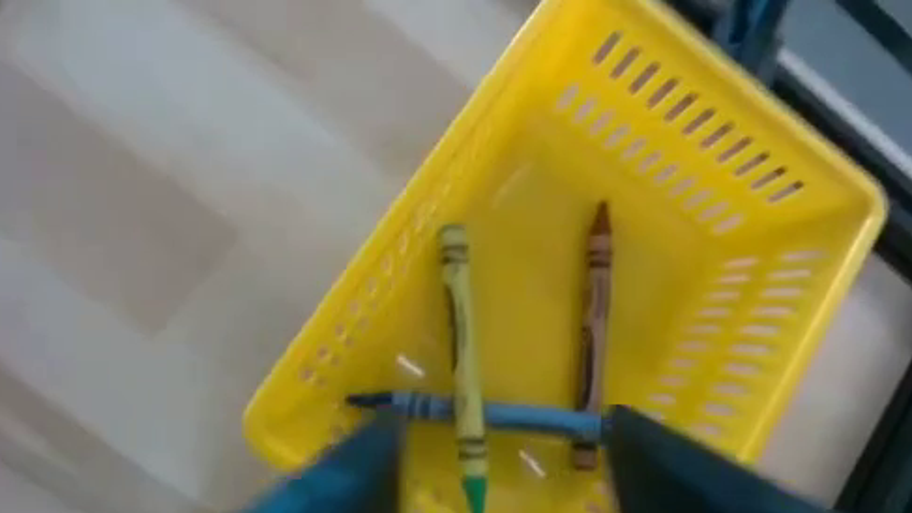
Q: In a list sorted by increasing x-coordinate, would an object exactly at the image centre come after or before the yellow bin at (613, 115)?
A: before
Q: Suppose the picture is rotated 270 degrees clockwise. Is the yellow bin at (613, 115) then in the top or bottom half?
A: top
